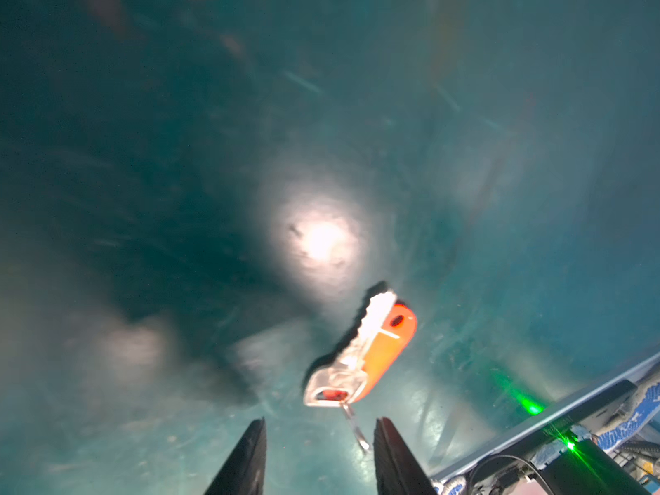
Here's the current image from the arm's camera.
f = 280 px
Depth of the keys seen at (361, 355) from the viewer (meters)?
0.105 meters.
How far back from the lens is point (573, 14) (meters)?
Close to 0.080 meters.
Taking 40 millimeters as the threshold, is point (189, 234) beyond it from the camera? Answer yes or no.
yes
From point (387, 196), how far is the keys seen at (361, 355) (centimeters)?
Close to 5.8 centimeters.
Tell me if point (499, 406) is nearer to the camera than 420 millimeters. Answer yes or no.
yes
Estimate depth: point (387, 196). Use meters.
0.081 meters, roughly.
